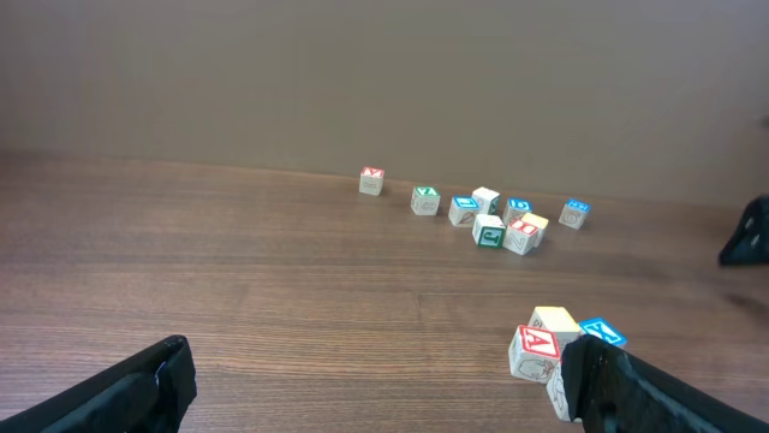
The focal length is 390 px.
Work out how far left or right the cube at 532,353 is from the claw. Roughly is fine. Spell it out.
Right eleven centimetres.

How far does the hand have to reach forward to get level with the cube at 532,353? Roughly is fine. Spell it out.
Fifteen centimetres.

